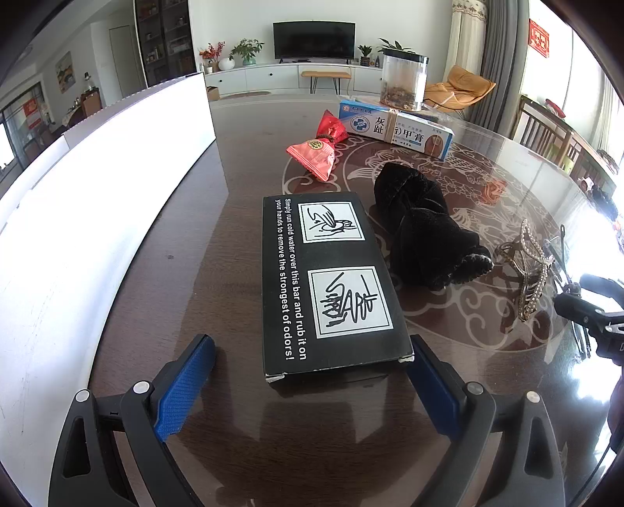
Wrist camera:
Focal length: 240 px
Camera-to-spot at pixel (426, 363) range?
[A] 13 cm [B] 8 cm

B

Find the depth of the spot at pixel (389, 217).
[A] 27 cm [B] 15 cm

B

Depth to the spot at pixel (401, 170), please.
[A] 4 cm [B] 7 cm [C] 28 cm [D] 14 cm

D

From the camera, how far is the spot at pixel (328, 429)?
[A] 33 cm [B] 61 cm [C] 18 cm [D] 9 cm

D

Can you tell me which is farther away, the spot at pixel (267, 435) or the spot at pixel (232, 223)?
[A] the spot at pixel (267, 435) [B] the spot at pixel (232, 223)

B

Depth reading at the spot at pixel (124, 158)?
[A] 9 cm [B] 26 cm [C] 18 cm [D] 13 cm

D

